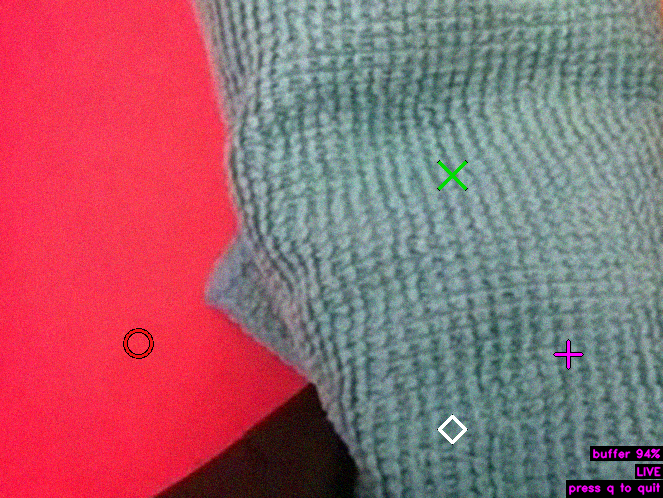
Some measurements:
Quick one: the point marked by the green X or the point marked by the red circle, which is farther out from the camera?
The point marked by the red circle is deeper.

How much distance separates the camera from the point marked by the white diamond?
I'd say 7.2 cm.

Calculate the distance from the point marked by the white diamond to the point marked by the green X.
approx 2.6 cm

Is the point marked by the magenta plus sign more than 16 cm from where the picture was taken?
no

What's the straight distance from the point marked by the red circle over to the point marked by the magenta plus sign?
They're about 7.2 cm apart.

